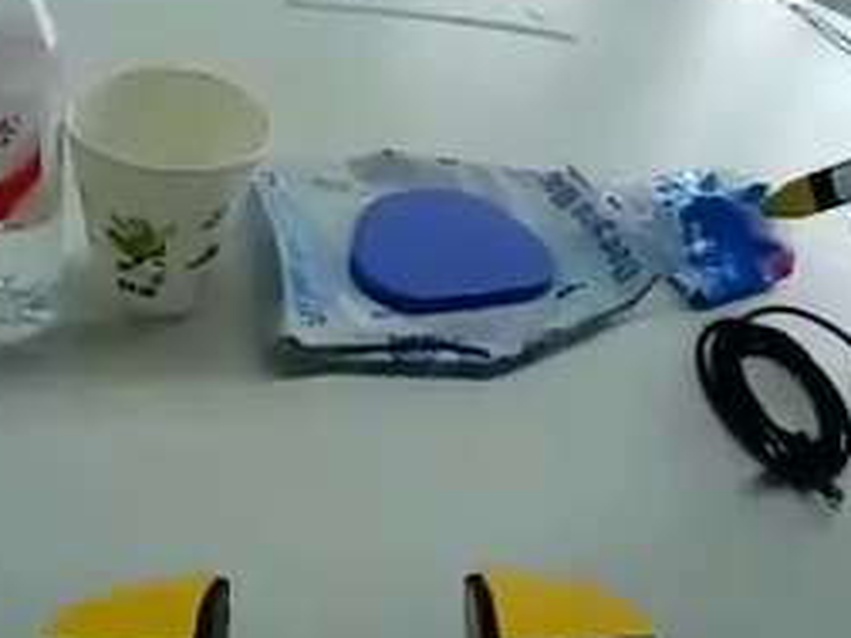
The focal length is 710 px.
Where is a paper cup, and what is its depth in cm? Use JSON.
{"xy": [167, 140], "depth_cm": 27.3}
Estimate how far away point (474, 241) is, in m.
0.35
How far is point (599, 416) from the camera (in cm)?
29.8
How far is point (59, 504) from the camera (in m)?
0.21
